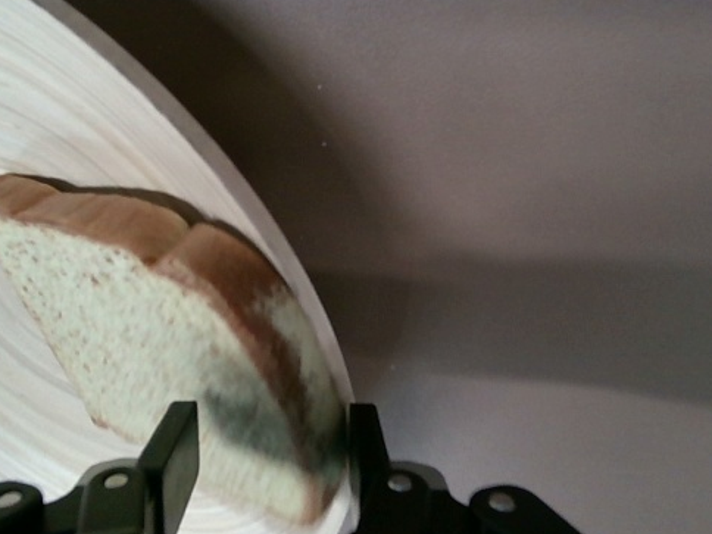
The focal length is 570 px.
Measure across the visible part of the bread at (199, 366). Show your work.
True size ≈ 11.3 cm
Edges: (92, 193), (294, 521)
Apparent size = √((294 - 92)² + (521 - 193)²) = 385 px
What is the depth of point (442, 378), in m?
0.195
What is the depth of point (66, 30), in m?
0.125
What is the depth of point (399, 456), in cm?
22.6
